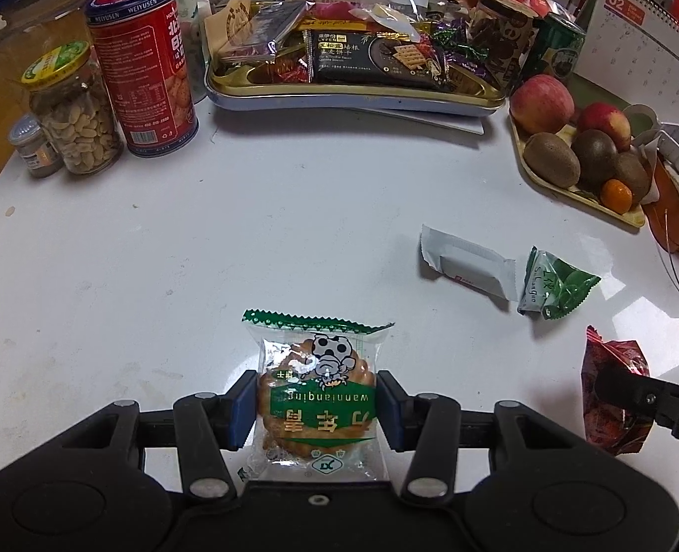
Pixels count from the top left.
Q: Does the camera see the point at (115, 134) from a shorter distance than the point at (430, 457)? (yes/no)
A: No
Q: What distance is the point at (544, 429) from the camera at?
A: 7.7 cm
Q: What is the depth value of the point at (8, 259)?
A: 23.4 cm
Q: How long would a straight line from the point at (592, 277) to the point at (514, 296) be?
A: 7.3 cm
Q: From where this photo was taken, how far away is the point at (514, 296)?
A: 25.1 cm
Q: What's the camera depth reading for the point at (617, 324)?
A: 26.9 cm
